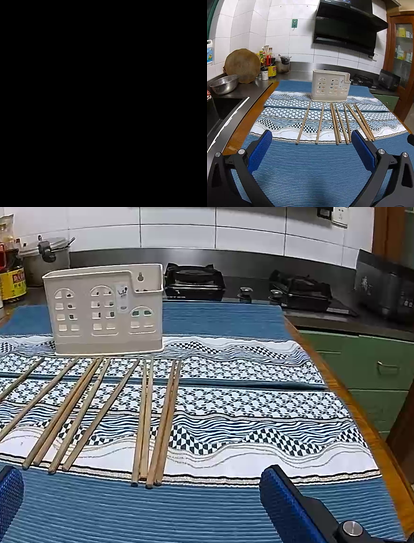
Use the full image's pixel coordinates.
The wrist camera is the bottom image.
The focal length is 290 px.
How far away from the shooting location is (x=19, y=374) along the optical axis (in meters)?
0.394

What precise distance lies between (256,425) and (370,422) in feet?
0.624

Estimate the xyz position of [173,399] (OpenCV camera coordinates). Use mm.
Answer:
(-42, 32, 371)

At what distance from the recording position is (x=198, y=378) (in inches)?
16.73

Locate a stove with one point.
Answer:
(253, 284)

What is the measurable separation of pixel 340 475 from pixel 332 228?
1313 mm

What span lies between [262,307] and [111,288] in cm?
38.9

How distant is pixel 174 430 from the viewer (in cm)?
32.7

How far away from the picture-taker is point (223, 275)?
1.254 m

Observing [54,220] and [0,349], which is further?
[54,220]

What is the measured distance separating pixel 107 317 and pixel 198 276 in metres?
0.617

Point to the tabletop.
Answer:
(391,457)

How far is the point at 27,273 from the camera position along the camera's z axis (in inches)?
37.27

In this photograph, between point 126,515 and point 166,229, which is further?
point 166,229

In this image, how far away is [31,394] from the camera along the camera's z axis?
0.360 metres

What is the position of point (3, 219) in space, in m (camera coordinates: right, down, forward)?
(-0.841, -0.715, 0.917)

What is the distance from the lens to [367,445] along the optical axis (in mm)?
336

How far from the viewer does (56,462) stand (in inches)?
10.21

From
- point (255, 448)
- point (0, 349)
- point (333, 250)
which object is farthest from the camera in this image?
point (333, 250)
